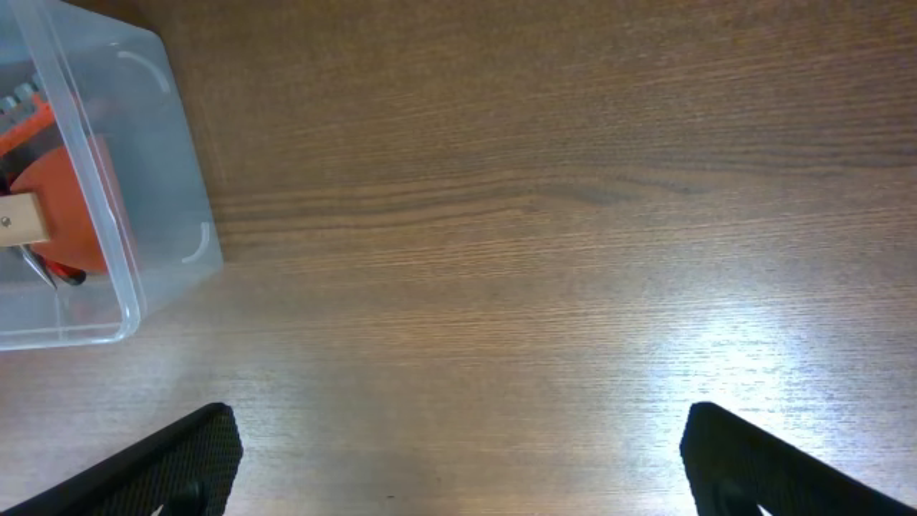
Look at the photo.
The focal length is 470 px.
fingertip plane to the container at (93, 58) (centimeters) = 19.1
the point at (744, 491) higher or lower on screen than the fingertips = lower
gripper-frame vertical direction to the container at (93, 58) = up
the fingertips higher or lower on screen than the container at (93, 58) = lower
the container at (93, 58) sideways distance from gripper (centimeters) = left: 19.2
